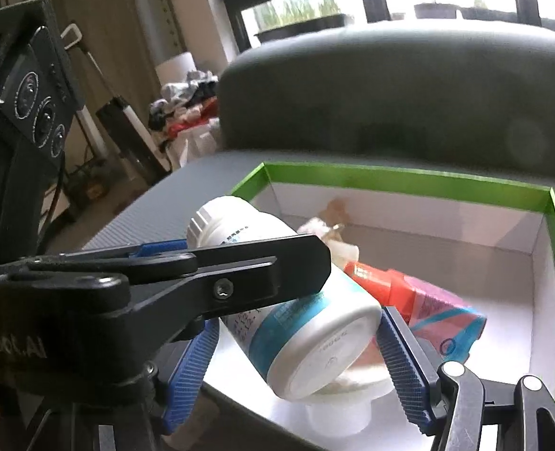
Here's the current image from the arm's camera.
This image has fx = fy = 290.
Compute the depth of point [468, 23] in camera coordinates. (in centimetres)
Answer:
32.8 centimetres.
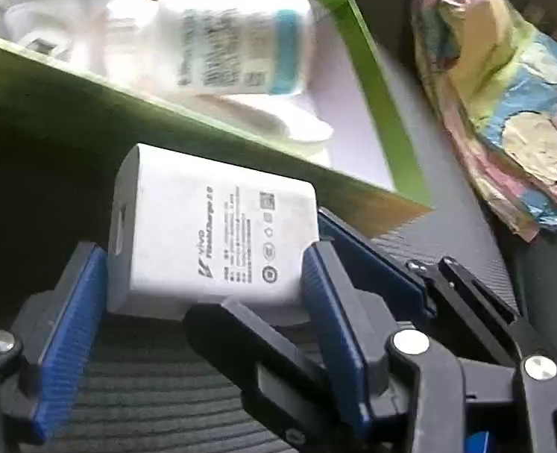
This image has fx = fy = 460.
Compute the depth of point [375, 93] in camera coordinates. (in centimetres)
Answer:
33.8 centimetres.
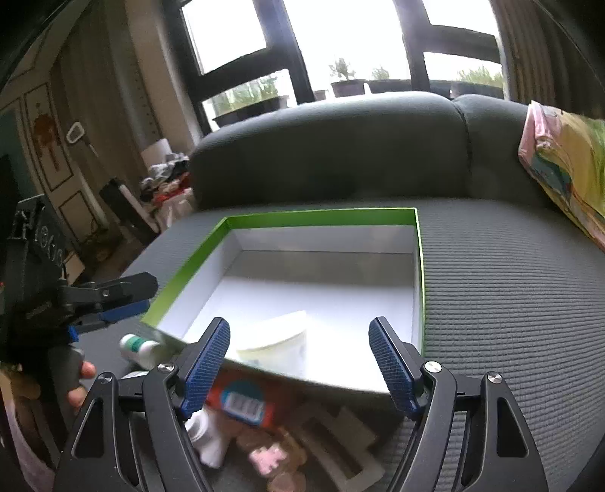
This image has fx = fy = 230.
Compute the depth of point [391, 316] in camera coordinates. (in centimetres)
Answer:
22.4 centimetres.
